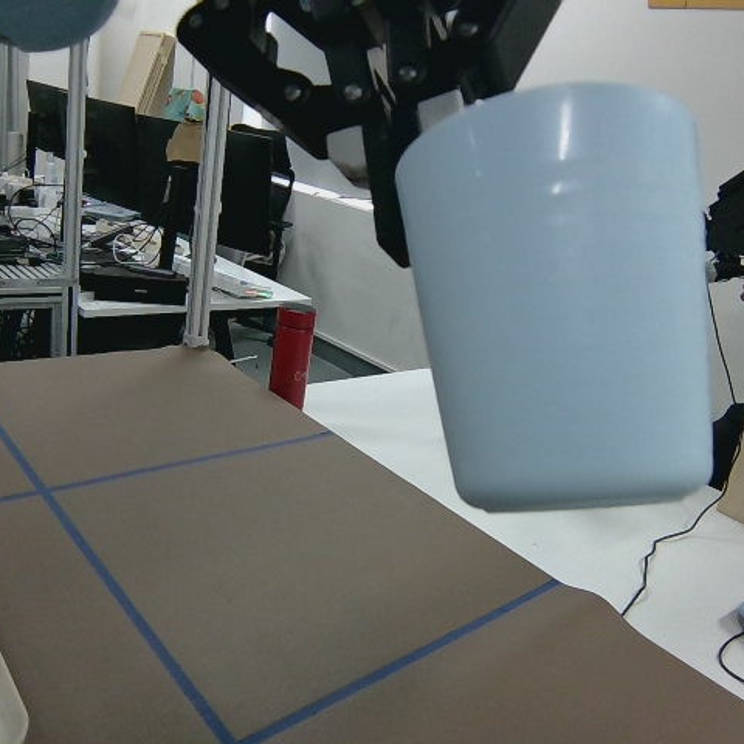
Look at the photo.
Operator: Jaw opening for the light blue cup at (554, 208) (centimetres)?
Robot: about 7 centimetres
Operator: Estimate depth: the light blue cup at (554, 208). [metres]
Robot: about 0.15 metres
